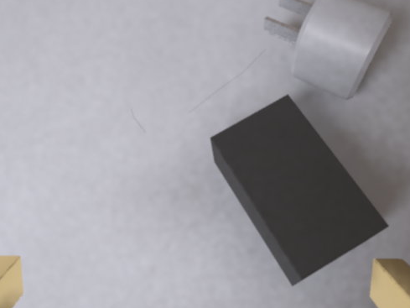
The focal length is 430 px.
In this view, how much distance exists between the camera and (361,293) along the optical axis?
14.9cm

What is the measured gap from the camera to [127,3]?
20.4 cm

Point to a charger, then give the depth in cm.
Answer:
(333, 39), 14.7 cm

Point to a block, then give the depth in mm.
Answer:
[294,189], 138 mm

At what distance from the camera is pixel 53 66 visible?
7.64 inches

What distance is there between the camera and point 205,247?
0.520ft

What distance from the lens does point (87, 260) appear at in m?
0.160

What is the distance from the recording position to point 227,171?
0.151 metres

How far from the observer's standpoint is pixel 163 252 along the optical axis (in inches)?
6.26

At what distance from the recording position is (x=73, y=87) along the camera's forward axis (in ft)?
0.620
